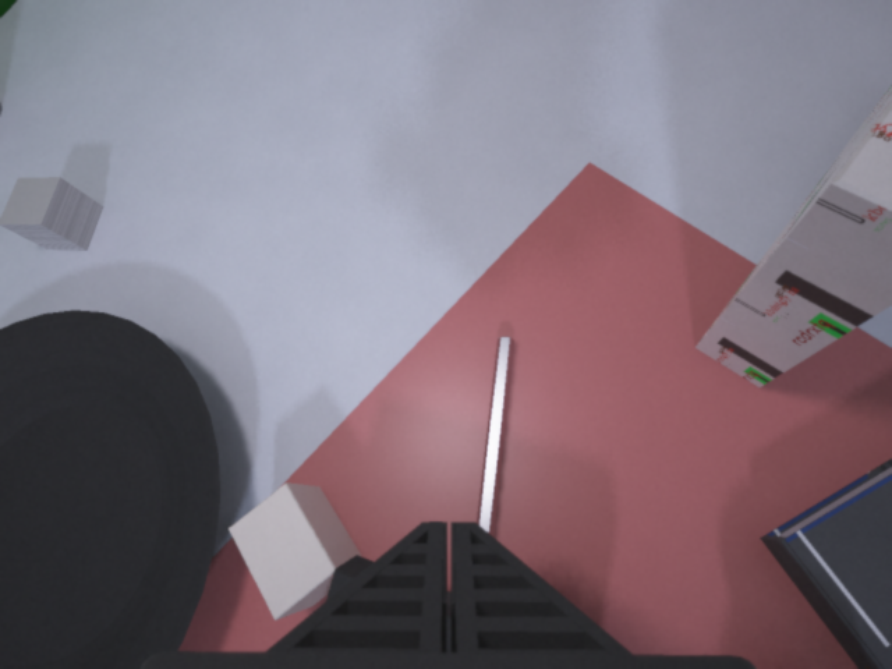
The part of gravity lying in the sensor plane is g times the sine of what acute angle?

22 degrees

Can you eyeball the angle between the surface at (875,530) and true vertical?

90 degrees

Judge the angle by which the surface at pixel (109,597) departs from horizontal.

0 degrees

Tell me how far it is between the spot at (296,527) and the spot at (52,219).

8.2 inches

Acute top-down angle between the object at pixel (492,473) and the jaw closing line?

82 degrees

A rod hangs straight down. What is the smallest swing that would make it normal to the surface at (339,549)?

90 degrees

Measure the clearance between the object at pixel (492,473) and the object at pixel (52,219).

9.0 inches

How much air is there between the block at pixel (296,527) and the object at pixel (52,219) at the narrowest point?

7.3 inches

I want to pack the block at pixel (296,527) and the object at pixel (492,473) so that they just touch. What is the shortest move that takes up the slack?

1.7 inches

